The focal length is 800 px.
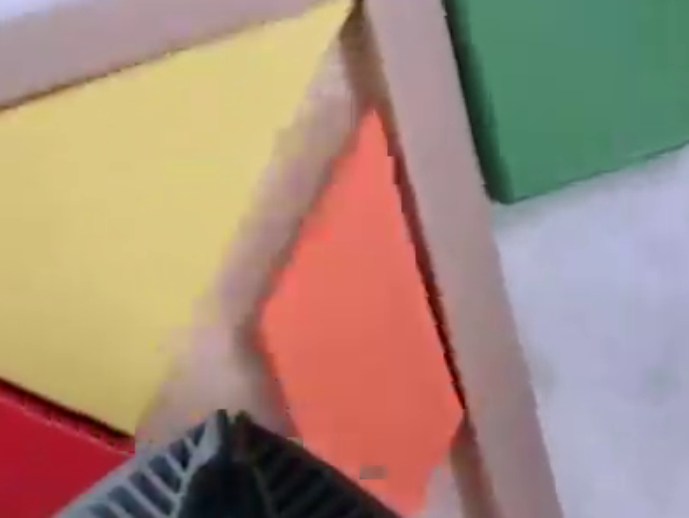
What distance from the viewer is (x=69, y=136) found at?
0.336 feet

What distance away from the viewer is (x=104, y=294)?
107 mm

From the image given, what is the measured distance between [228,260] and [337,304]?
0.017 m

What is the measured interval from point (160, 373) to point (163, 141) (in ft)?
0.106

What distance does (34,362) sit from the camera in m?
0.107

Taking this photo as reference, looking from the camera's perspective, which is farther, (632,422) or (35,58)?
(632,422)

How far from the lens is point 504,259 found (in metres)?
0.122

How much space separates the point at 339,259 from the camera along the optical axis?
0.113 metres

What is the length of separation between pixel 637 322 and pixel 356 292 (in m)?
0.044

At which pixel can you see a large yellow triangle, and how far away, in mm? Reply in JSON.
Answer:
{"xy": [46, 237], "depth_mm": 104}

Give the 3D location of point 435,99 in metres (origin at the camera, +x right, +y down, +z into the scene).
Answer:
(0.012, -0.022, 0.111)

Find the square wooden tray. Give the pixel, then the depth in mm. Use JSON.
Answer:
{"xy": [65, 32], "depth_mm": 102}

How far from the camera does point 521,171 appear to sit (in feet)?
0.369

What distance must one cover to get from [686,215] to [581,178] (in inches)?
0.82

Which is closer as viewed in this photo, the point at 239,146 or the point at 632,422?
the point at 239,146

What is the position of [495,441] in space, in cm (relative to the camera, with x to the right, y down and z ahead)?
(2.2, 2.7, 12.2)

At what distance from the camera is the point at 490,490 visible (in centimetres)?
12.5

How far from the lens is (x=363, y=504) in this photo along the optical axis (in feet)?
0.334
